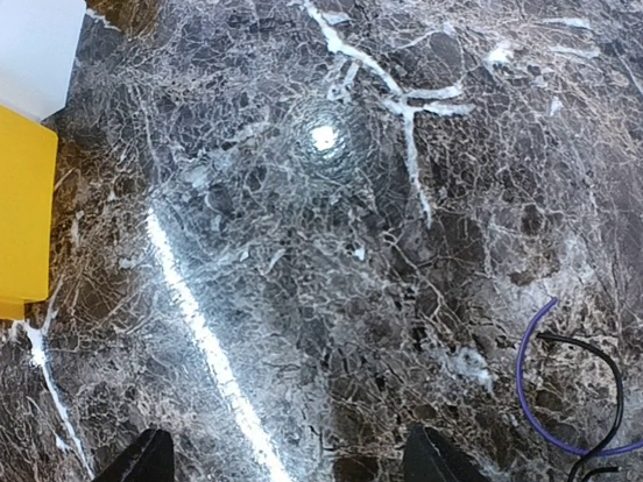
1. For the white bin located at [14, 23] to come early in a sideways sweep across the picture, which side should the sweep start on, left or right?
left
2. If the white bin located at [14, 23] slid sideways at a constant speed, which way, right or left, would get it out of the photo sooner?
left
